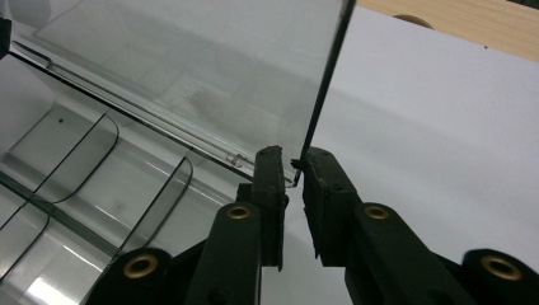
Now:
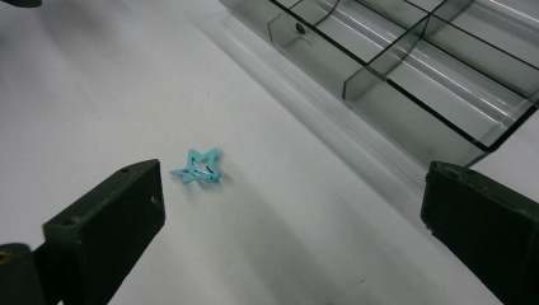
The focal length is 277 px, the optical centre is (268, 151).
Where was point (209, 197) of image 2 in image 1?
out of view
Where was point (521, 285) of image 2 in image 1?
on the gripper
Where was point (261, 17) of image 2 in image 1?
out of view
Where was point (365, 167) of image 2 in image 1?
out of view
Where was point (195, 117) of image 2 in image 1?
out of view
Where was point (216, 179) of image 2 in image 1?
out of view
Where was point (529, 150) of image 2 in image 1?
out of view
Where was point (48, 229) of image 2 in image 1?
on the gripper
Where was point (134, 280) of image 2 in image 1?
out of view
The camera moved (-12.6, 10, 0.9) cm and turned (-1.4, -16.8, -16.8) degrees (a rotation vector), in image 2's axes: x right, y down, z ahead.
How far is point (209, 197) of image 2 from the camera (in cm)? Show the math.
Match in image 1: out of view, so can't triangulate
Estimated depth ≈ 14.6 cm
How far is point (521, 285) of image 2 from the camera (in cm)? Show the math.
Match in image 1: it moves with the camera, so can't triangulate
Estimated depth ≈ 5.8 cm
